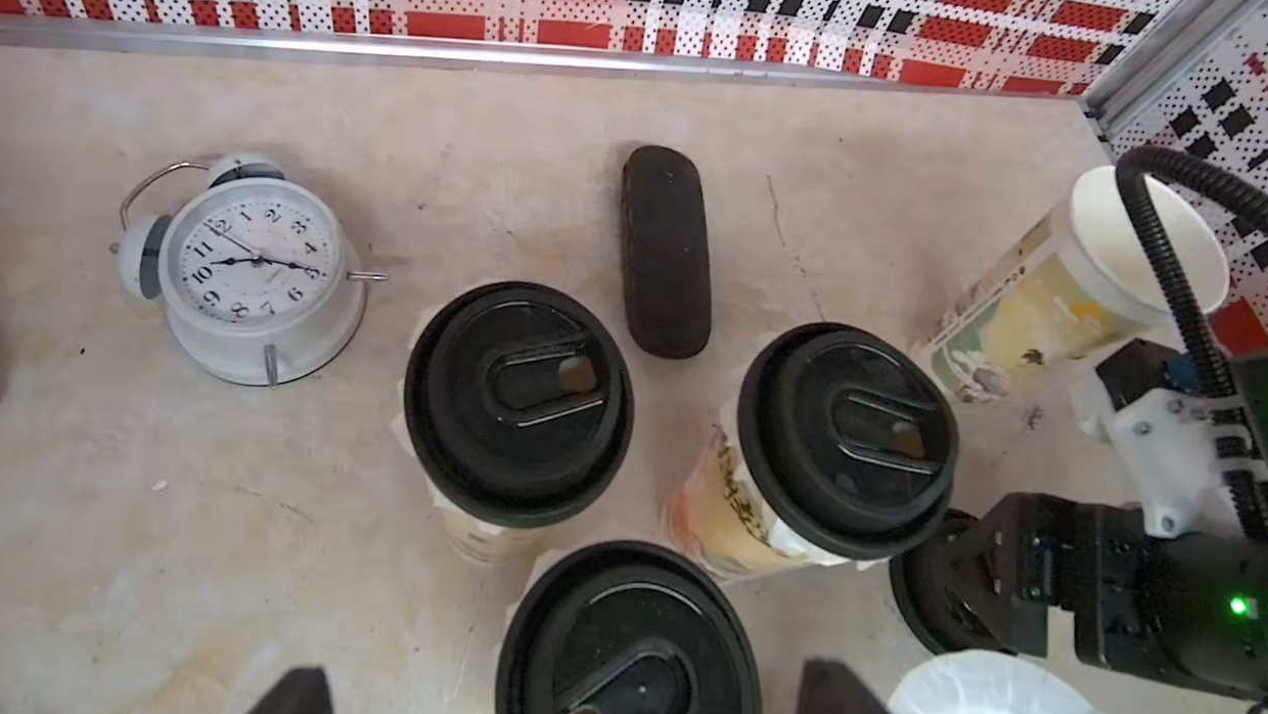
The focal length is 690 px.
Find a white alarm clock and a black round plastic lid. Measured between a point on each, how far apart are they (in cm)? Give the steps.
White alarm clock: at (256, 276), depth ≈ 40.9 cm
Black round plastic lid: at (630, 711), depth ≈ 21.2 cm
Difference in the image plane ≈ 24.3 cm
Depth difference = 40.9 − 21.2 = 19.7 cm
Straight-line distance = √(difference in the image plane² + depth difference²) = √(24.3² + 19.7²) = 31.3 cm
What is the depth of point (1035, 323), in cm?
40.1
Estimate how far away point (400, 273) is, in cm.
47.5
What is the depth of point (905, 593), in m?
0.425
